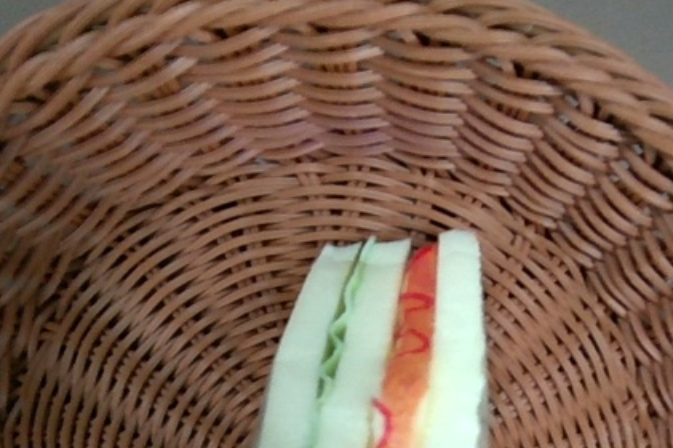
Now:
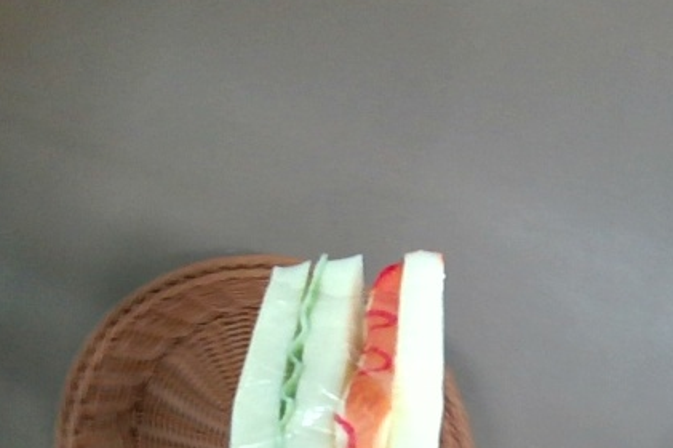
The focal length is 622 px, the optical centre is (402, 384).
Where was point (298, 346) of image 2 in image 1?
moved
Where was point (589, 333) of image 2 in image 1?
out of view
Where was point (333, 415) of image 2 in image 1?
moved
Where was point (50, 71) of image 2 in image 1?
out of view
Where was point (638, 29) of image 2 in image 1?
out of view
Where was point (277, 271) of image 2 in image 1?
moved
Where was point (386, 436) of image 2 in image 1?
moved
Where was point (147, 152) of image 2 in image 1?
out of view
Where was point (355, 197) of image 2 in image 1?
out of view
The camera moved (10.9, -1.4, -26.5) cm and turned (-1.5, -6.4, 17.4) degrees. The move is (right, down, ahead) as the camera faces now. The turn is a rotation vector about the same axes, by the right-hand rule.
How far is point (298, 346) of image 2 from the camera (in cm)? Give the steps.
Same point in image 1: it moved, so can't triangulate
Depth by eye ≈ 14.3 cm
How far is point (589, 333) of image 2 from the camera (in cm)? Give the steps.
Same point in image 1: out of view, so can't triangulate
Depth by eye ≈ 46.1 cm
